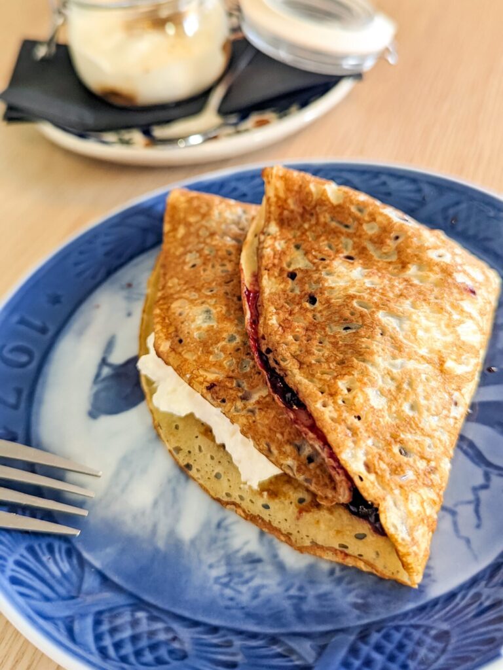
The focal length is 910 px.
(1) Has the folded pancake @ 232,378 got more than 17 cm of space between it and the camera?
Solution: Yep.
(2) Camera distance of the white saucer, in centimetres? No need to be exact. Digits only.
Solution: 38
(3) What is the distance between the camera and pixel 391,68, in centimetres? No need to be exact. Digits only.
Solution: 45
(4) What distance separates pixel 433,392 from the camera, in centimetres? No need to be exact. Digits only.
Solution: 26
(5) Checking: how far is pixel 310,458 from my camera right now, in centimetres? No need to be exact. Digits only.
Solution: 26
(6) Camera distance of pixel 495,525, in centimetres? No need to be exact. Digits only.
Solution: 26
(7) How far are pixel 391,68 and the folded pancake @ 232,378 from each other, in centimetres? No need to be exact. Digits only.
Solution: 24
